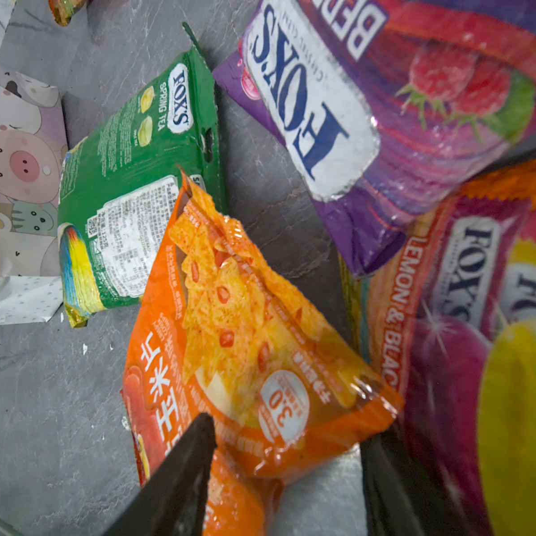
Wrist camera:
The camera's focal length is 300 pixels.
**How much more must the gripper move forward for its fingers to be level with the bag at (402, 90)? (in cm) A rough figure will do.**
2 cm.

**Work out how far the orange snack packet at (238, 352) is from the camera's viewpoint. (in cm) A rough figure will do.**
10 cm.

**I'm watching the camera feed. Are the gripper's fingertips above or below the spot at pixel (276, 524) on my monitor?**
Above.

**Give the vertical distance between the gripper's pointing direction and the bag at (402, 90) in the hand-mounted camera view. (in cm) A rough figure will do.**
Up by 9 cm.

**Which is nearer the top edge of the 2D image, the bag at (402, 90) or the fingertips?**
The bag at (402, 90).

